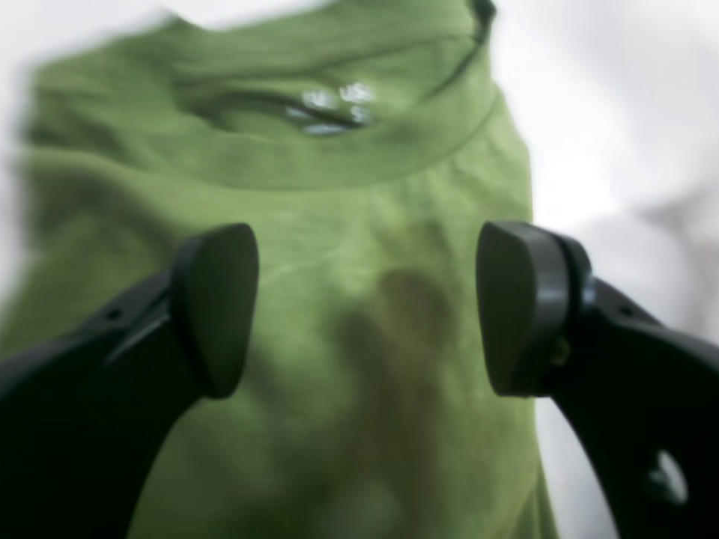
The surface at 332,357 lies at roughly 17 cm from the camera.
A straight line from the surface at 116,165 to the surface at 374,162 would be 12 cm long.
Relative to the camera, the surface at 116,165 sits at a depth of 19 cm.
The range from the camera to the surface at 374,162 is 19 cm.
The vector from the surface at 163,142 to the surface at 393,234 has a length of 12 cm.
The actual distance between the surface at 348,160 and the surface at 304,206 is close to 3 cm.
